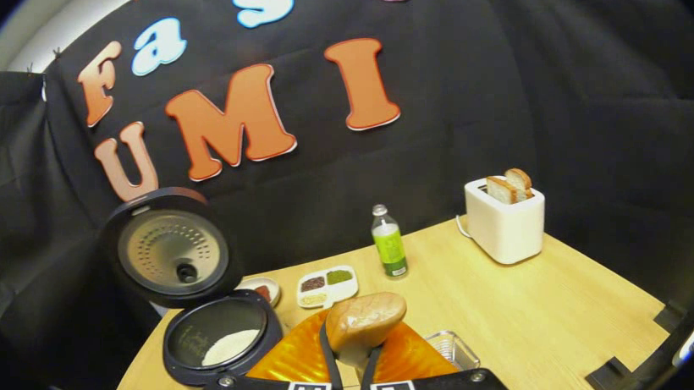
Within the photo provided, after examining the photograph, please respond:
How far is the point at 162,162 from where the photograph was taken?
0.769m

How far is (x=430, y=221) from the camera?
92.3 cm

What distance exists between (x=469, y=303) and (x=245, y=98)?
850 millimetres

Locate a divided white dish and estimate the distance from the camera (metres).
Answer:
(327,286), 0.692 metres

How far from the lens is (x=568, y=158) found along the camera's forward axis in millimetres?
708

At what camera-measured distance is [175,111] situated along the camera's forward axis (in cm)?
71.5

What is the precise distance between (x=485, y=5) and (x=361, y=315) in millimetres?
1173

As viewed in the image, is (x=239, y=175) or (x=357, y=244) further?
(x=357, y=244)

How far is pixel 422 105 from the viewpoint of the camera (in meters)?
0.798

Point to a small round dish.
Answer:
(263, 289)

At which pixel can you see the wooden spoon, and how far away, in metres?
(365,318), 0.101 metres

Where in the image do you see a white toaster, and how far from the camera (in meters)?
(504, 216), 0.507 meters

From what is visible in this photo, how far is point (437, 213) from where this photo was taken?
3.010 ft

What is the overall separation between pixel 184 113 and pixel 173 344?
741mm

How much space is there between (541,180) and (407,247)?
62.9 cm

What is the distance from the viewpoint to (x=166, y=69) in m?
0.669

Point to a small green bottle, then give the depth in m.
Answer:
[388,242], 0.626 m

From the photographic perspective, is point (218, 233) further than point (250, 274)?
No

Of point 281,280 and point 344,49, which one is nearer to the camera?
point 344,49

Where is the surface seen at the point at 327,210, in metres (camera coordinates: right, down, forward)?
(-0.064, 0.056, 0.875)

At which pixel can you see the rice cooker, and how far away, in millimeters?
(224,338), 459 millimeters

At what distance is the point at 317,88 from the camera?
754 mm

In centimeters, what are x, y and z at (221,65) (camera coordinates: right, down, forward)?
(-39.4, -45.7, 69.4)
